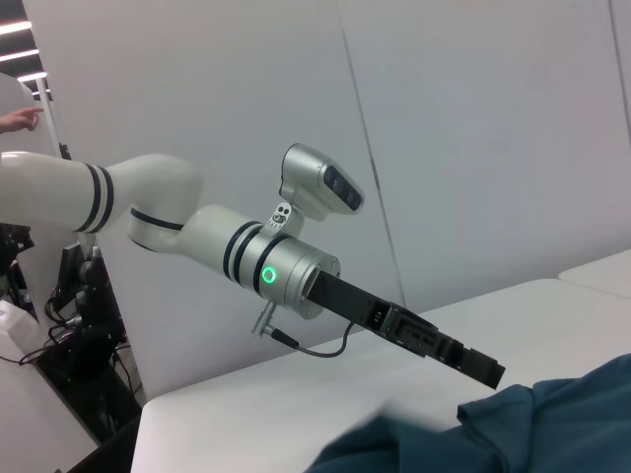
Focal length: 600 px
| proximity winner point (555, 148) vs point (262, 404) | point (262, 404) |
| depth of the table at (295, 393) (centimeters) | 77.1 |
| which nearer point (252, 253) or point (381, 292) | point (252, 253) |
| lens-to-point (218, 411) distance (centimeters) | 78.3 |
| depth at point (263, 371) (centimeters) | 88.7 |
